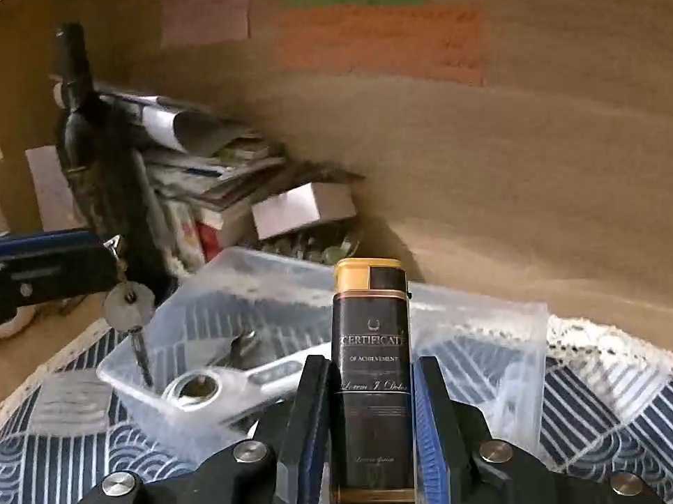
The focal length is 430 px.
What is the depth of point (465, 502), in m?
0.068
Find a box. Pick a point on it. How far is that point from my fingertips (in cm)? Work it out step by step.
Where the fingertips would meet: at (372, 384), depth ≈ 12.9 cm
Box: at (318, 202), depth ≈ 36.8 cm
Ahead = object depth − fingertip depth = 36.8 − 12.9 = 23.9 cm
Right of the fingertips ≈ -4.5 cm
Down from the fingertips ≈ -9.1 cm
Distance = √(ahead² + right² + down²) = √(23.9² + (-4.5)² + (-9.1)²) = 26.0 cm
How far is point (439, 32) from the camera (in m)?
0.307
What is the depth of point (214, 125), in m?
0.412
